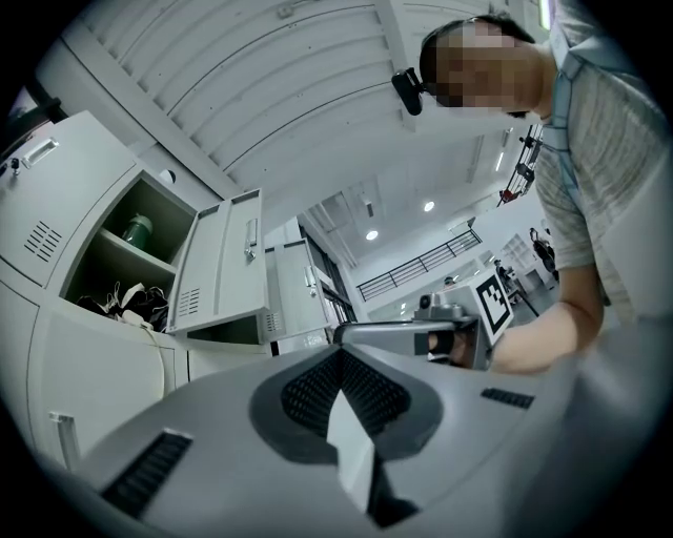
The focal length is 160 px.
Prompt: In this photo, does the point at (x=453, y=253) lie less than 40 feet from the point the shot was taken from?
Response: Yes.

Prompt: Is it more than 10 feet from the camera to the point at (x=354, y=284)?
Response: Yes.

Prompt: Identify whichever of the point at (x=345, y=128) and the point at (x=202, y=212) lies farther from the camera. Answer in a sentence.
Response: The point at (x=345, y=128) is further.

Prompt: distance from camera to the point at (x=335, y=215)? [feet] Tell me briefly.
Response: Approximately 15.2 feet.

